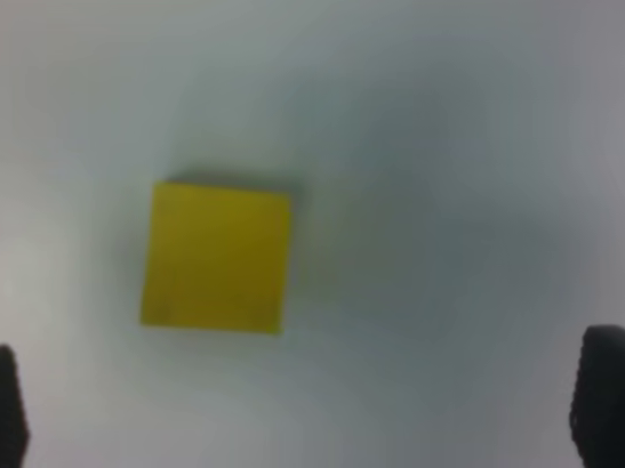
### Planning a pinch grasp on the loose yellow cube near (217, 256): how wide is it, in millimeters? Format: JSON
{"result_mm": 38}

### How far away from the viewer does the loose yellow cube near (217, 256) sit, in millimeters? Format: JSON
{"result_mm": 186}

